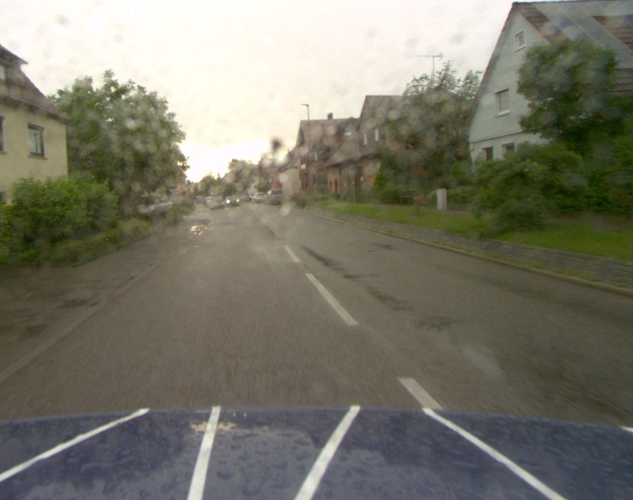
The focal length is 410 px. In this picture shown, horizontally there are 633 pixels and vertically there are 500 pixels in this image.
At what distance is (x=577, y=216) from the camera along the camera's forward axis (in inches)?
557

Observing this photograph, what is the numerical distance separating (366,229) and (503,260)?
754cm

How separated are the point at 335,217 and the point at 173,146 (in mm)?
12025

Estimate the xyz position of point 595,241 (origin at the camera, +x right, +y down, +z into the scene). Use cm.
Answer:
(508, -26, 944)

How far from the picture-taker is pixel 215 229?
20.1 m

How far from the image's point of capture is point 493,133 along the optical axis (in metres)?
21.4

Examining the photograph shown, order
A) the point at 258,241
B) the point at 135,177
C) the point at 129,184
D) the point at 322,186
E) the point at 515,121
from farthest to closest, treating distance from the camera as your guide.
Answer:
the point at 322,186 > the point at 129,184 > the point at 135,177 > the point at 515,121 > the point at 258,241

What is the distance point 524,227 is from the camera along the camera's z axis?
423 inches

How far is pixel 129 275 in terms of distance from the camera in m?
8.26

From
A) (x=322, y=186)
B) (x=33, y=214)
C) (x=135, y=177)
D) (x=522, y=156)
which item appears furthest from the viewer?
(x=322, y=186)

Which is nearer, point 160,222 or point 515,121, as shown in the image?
point 515,121

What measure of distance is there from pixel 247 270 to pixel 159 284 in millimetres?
2120

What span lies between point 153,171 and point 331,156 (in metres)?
34.0

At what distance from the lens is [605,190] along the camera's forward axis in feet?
43.2

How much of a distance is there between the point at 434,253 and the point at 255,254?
14.8 ft

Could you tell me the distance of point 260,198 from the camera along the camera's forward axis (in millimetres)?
65144

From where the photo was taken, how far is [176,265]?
386 inches

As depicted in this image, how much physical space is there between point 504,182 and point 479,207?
783mm

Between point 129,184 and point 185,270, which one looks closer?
point 185,270

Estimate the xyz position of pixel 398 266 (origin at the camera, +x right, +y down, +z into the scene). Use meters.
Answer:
(1.57, 0.31, 9.61)

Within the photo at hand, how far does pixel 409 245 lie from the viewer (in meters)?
12.7

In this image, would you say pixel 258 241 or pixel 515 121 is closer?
pixel 258 241

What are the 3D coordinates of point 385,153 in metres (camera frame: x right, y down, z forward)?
(4.81, -7.41, 32.92)
